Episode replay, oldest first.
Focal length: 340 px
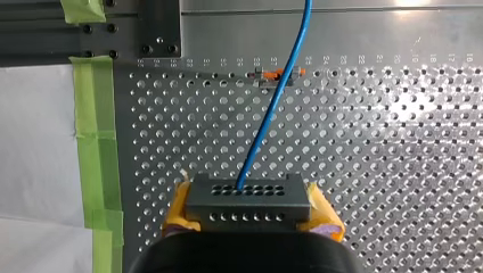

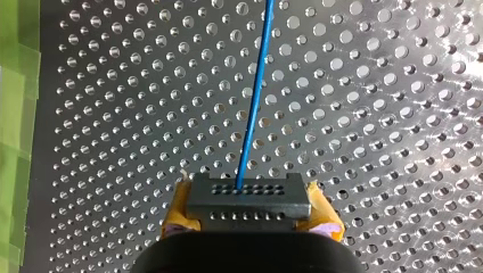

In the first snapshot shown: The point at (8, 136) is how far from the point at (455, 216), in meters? 0.566
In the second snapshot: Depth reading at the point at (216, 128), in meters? 0.296
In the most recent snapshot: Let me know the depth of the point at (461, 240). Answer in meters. 0.281
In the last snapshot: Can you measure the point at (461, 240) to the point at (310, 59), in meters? 0.193
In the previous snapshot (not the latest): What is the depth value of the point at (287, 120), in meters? 0.411
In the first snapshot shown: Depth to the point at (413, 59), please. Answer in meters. 0.393
